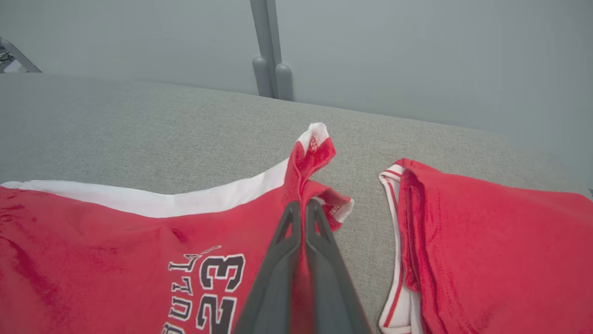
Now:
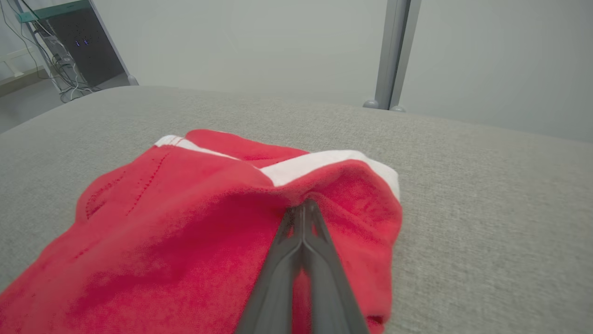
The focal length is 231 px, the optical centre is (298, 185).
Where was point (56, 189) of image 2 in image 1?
out of view
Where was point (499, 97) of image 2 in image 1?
[367, 55]
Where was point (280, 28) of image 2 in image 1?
out of view
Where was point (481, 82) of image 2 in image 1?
[349, 40]
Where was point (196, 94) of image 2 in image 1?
[47, 92]
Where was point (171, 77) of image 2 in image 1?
[51, 37]
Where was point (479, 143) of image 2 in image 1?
[269, 141]
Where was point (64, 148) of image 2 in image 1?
out of view
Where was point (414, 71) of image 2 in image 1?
[288, 29]
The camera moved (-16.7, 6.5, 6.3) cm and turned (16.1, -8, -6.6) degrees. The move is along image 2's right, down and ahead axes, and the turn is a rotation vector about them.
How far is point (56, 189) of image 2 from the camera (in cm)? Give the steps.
In image 1: out of view, so can't triangulate
Depth by eye ≈ 20.4 cm
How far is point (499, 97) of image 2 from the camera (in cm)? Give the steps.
In image 1: (367, 55)
Lens distortion: too large to triangulate
Depth by eye ≈ 45.2 cm
